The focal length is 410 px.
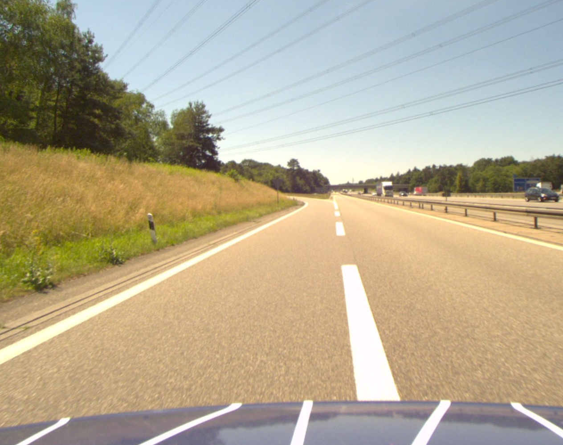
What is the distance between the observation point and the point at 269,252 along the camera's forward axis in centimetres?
1147

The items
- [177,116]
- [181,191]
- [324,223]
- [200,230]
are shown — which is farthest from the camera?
[177,116]

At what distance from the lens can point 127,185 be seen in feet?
64.8

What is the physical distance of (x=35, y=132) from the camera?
2571 centimetres

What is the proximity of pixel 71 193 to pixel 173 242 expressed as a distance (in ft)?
13.9

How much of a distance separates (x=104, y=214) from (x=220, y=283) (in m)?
6.81

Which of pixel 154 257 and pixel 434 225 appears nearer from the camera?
pixel 154 257

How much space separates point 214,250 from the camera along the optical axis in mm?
12406

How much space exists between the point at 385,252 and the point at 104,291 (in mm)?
6766

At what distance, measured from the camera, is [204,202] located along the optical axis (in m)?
24.6

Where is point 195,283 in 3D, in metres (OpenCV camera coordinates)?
(-1.61, 1.14, 7.92)

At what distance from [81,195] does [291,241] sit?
7.47 meters

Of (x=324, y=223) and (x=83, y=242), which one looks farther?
(x=324, y=223)

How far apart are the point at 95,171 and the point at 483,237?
16.2m

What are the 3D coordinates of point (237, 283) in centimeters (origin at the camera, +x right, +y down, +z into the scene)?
(-81, 113, 786)

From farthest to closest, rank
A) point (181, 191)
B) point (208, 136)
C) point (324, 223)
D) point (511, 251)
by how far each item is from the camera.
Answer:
point (208, 136) → point (181, 191) → point (324, 223) → point (511, 251)

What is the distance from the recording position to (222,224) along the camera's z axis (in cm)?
1981

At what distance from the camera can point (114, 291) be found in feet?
25.0

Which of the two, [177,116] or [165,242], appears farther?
[177,116]

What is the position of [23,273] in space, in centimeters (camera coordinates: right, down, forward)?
(-422, 82, 707)

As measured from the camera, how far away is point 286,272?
8.56m

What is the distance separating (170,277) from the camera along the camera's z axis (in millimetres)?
8994

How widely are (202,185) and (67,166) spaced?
14826 millimetres
